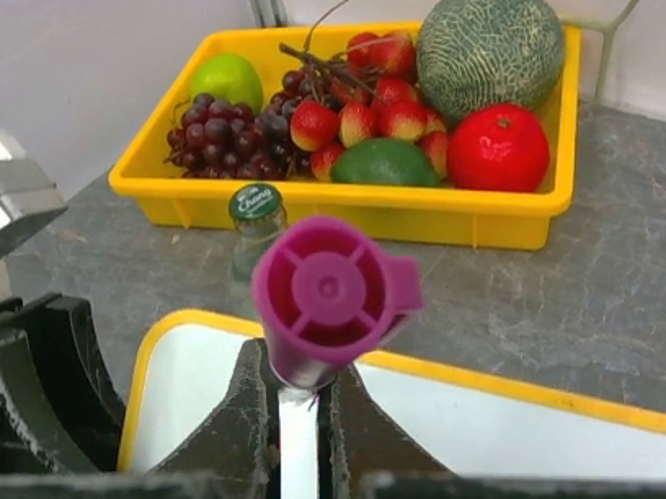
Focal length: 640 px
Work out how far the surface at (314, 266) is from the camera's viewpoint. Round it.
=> Approximately 0.06 m.
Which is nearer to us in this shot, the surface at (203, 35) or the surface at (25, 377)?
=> The surface at (25, 377) is nearer the lens.
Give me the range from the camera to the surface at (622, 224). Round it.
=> About 0.49 m from the camera.
